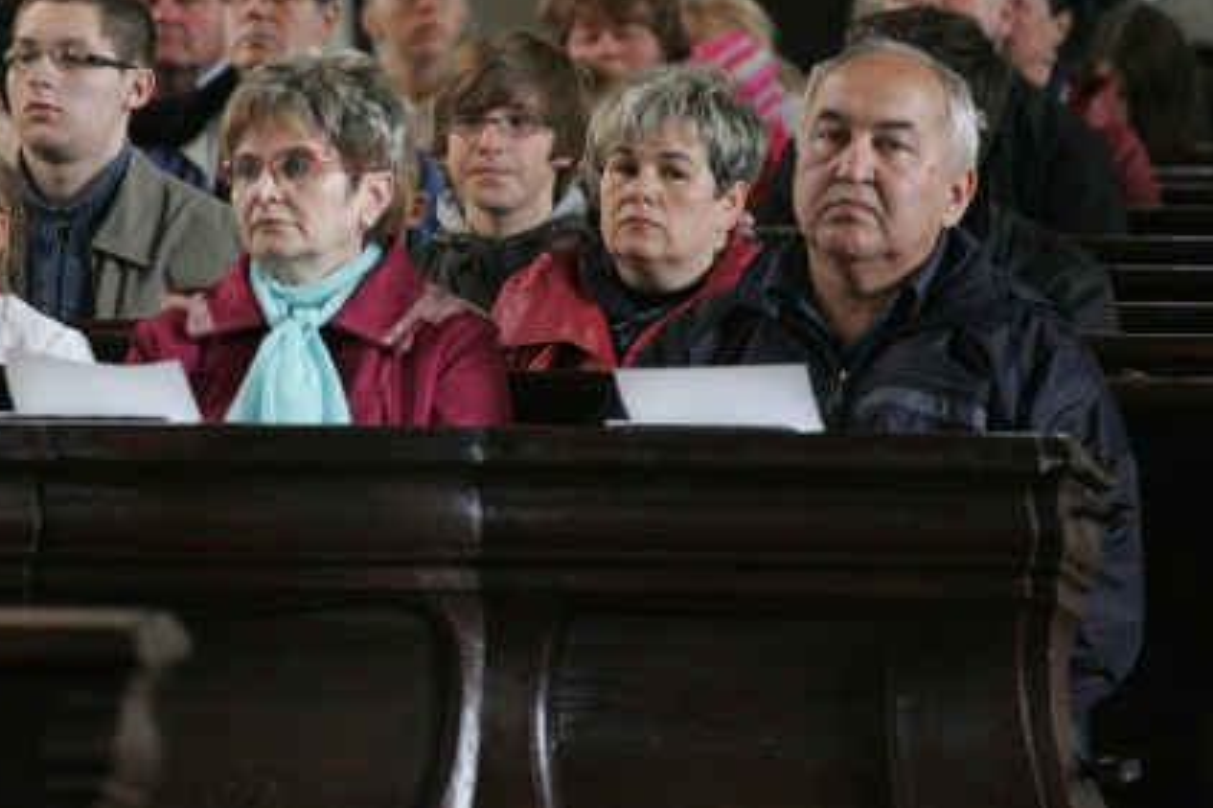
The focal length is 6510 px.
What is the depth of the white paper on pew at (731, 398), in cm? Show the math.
Edges: (618, 398), (816, 398)
Physical size ≈ 21.5 cm
Size in the image = 816 − 618 = 198 px
Depth = focal length × physical size / size in the image = 6510 × 21.5 / 198 = 706.9 cm
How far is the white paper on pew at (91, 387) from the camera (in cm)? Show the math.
Edges: (6, 383), (193, 392)
Physical size ≈ 20.9 cm
Size in the image = √((193 − 6)² + (392 − 383)²) = 187 px
Depth = focal length × physical size / size in the image = 6510 × 20.9 / 187 = 727.6 cm
